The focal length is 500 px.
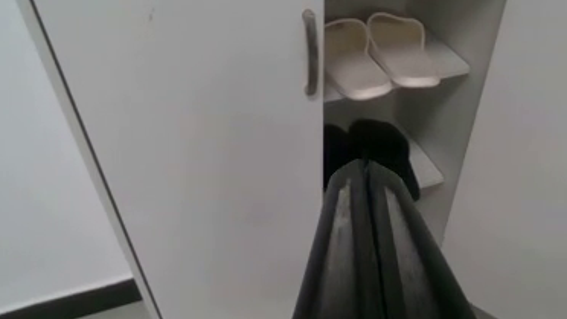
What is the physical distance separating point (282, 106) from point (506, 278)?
475mm

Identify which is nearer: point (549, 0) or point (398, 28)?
point (549, 0)

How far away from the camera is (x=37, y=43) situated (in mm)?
397

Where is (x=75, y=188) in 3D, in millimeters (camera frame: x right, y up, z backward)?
(-333, -49, -833)

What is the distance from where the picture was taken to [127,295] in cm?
100.9

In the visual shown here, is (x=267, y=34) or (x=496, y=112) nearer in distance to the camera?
(x=267, y=34)

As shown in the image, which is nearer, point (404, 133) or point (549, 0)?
point (549, 0)

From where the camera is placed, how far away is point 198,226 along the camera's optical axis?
0.576m

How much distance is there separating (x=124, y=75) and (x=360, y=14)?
18.05 inches

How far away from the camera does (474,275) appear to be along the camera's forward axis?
78.3cm

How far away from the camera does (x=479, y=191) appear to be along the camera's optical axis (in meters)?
0.693

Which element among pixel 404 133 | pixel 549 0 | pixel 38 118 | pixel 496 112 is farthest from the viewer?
pixel 404 133

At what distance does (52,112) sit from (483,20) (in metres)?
0.592

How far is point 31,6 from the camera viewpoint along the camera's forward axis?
1.254ft

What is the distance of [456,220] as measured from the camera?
0.749m

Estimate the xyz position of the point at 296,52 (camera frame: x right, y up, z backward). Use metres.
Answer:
(0.013, 0.099, -0.480)

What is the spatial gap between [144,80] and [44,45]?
0.078 metres

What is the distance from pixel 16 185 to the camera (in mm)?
798

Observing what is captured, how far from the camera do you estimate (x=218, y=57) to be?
45.7 cm

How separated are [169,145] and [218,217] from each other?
12.0 centimetres

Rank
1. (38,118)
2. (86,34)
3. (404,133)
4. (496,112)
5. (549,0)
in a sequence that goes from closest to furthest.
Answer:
(86,34)
(549,0)
(496,112)
(38,118)
(404,133)

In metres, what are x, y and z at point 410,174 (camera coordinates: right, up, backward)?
(0.201, -0.025, -0.777)

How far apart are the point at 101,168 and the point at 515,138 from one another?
480 mm
